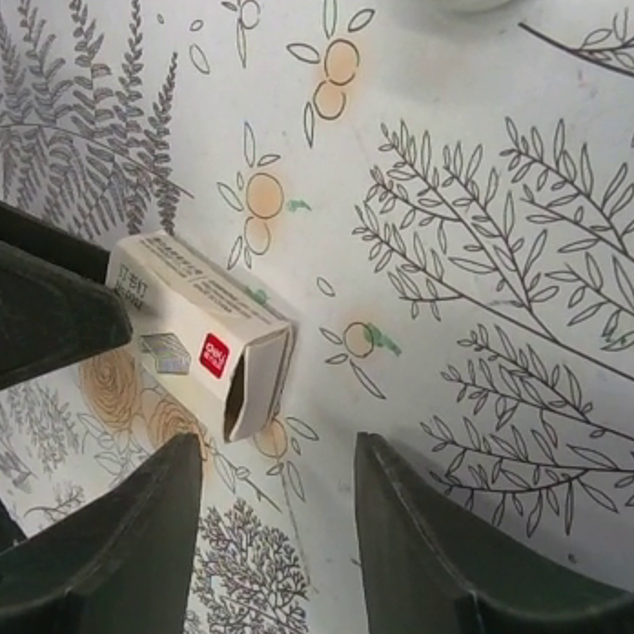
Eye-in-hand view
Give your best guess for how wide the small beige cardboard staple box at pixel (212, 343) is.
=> roughly 3.3 centimeters
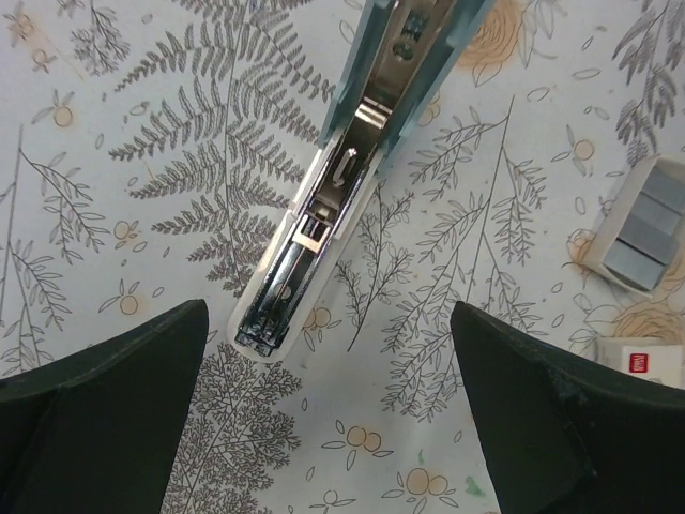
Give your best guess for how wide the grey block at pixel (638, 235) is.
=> roughly 1.3 centimeters
